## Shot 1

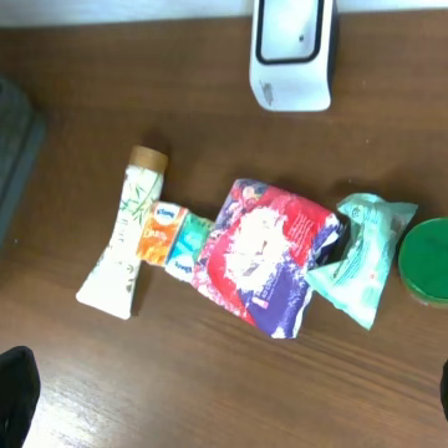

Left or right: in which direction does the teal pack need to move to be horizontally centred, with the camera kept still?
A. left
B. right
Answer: A.
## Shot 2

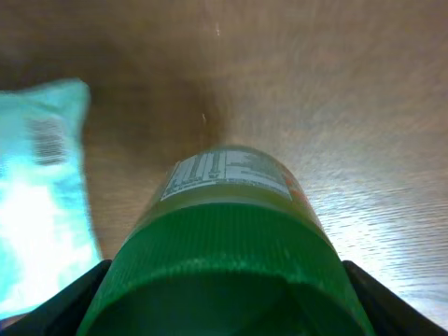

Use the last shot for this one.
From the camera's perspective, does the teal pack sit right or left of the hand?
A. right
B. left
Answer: B.
